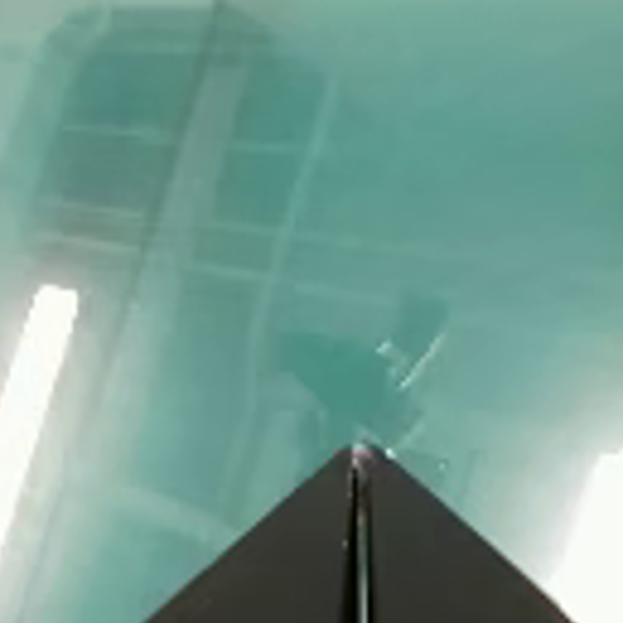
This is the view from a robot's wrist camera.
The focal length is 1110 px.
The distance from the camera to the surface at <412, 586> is 11.9 cm.
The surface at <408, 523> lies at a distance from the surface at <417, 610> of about 2.3 cm.
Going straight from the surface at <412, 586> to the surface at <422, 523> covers 1.8 cm.
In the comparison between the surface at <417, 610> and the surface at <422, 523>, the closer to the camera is the surface at <417, 610>.
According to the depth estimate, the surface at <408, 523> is 13.6 cm from the camera.
